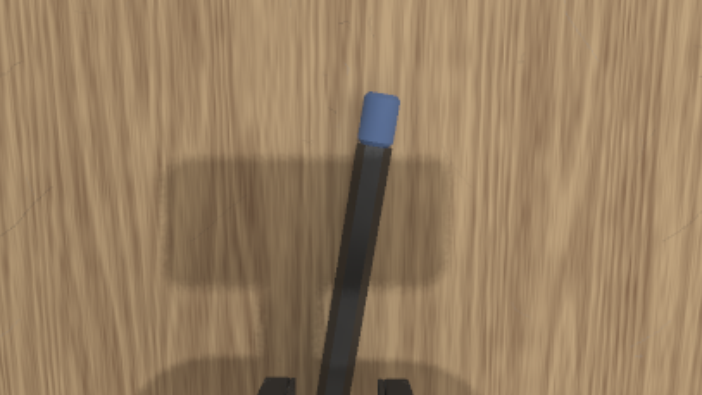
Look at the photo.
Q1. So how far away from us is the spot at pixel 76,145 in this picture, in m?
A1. 0.128 m

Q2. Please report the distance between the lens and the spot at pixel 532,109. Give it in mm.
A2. 123 mm

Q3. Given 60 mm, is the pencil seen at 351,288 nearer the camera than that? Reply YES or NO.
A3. NO

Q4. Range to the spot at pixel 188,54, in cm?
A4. 12.3 cm

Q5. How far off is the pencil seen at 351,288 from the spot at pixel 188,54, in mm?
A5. 67 mm

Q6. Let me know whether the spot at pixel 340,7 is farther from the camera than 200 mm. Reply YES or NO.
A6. NO

